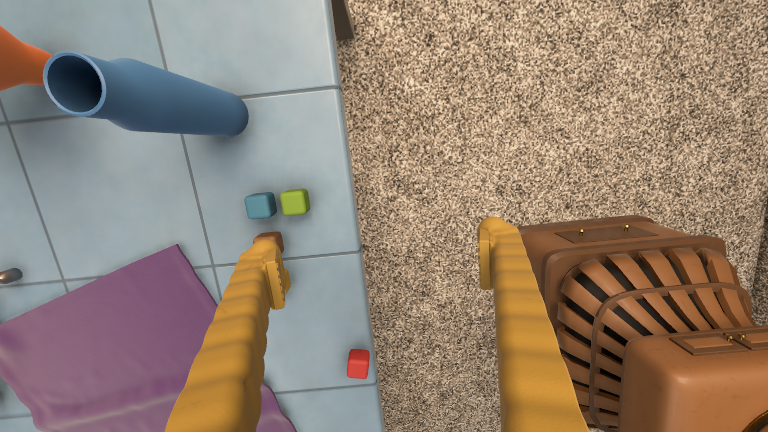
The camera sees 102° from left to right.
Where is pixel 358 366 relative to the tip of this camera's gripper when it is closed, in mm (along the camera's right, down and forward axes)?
(-37, 207, 254)

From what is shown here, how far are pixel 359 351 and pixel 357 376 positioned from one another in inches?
1.43

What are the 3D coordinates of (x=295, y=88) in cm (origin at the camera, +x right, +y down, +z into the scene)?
(-12.2, -17.5, 42.8)

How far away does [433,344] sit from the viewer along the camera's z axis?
133.0 centimetres

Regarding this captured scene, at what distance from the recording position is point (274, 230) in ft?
1.551

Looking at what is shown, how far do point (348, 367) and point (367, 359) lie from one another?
3.2 cm

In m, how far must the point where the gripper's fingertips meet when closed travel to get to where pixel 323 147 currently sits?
0.262

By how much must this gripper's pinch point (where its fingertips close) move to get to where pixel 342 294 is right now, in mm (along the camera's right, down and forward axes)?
(-63, 97, 264)

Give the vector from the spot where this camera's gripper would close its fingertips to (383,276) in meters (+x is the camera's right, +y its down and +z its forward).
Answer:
(0.001, 0.217, 1.029)

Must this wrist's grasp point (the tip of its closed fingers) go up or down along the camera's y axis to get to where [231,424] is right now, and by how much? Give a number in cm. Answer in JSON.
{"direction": "down", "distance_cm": 2.6}

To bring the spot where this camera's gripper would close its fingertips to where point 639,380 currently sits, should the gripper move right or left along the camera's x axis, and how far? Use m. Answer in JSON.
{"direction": "right", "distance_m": 0.520}

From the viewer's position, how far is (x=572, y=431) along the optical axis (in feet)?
0.219

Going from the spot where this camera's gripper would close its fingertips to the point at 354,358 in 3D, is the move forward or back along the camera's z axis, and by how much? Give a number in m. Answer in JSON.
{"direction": "forward", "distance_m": 0.258}

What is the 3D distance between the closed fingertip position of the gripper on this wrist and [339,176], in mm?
246

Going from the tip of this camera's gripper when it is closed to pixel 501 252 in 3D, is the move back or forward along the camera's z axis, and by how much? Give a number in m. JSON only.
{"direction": "back", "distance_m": 0.059}

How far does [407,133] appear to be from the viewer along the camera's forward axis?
1137 millimetres

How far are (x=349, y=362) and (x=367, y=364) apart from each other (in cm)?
2.8

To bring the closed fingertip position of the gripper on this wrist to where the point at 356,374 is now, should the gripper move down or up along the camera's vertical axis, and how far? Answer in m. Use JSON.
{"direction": "down", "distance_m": 0.221}

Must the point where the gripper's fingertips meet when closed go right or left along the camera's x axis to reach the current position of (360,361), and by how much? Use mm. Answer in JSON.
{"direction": "left", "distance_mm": 34}

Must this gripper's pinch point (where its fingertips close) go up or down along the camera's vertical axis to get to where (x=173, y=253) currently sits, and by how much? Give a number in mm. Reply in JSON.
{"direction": "down", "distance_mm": 29}
